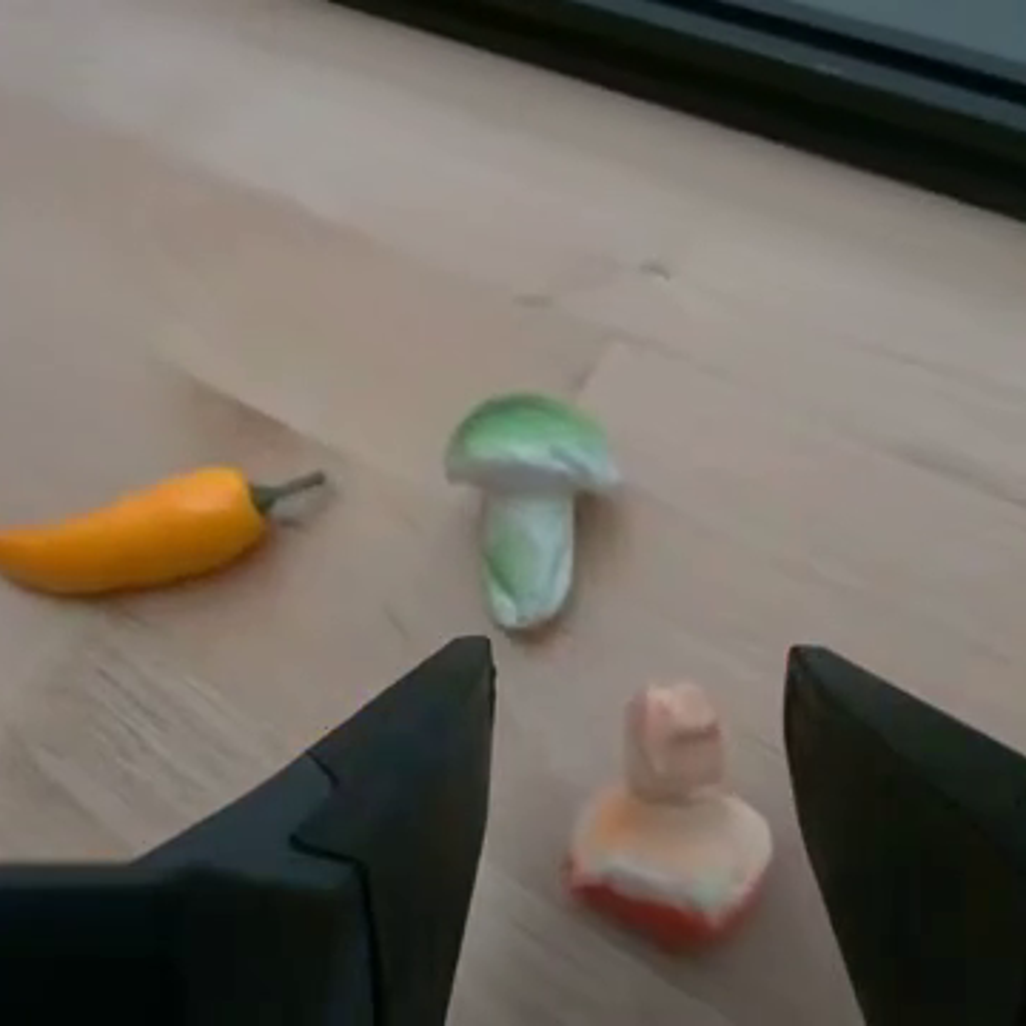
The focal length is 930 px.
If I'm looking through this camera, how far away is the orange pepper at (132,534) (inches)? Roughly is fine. Approximately 6 inches.
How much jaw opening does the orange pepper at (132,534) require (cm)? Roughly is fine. Around 2 centimeters across.
